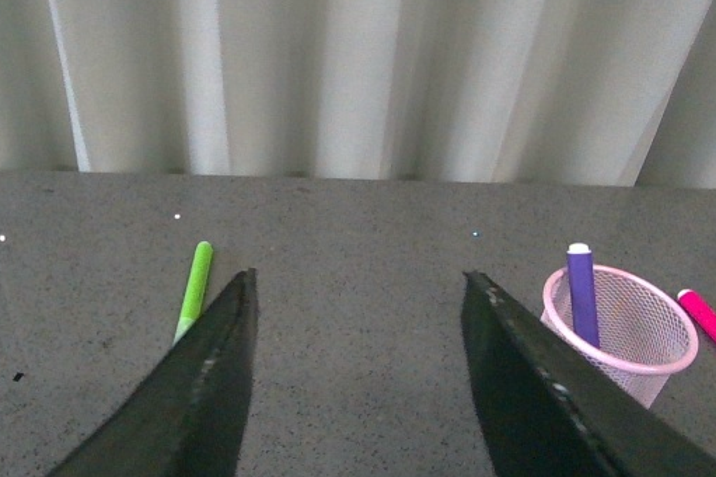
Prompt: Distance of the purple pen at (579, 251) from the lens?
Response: Approx. 14.8 inches.

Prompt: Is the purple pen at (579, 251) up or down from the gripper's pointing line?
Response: Down.

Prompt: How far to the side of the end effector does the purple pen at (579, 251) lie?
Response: Right: 7.0 inches.

